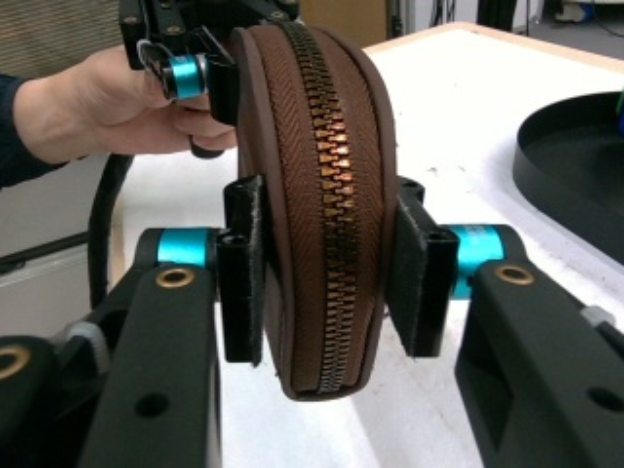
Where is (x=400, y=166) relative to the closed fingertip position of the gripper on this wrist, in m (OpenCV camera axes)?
(0.074, -0.066, 0.255)

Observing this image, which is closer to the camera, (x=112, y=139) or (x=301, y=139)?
(x=301, y=139)

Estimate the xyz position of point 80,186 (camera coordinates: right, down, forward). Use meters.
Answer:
(-1.180, -0.245, 2.084)

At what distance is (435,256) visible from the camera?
8.7cm

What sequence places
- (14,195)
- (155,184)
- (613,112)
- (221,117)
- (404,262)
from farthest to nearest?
1. (14,195)
2. (155,184)
3. (613,112)
4. (221,117)
5. (404,262)

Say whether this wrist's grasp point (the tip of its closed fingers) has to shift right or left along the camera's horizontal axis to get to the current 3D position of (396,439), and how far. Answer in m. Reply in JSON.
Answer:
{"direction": "right", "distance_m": 0.037}

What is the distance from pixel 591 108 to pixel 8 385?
0.419 meters

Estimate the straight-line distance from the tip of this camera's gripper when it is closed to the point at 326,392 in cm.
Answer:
3.7

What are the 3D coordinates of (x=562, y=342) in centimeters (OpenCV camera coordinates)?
(3.6, 1.5, 6.3)

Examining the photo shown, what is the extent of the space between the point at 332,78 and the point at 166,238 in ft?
0.177

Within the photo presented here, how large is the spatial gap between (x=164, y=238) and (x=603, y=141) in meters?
0.378

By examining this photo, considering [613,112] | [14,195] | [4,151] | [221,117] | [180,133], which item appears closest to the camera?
[221,117]

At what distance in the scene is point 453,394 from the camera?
207 mm

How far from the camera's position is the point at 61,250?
1.761 metres

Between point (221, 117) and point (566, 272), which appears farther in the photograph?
point (566, 272)

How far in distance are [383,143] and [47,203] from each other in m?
2.327

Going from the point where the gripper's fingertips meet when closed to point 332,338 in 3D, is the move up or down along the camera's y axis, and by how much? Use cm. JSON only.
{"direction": "down", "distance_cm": 1.8}

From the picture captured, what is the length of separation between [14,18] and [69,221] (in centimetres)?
83.9

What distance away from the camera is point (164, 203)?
38.1 centimetres

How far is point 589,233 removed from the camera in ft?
0.870

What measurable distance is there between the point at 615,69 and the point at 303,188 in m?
0.505

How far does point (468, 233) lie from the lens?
3.84 inches

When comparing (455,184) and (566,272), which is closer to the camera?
(566,272)

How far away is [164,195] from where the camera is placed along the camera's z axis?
39.1 centimetres

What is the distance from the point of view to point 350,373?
0.376ft

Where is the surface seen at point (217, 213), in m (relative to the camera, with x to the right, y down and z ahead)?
(-0.081, -0.017, 0.356)

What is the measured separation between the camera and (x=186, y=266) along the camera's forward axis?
7.8 cm
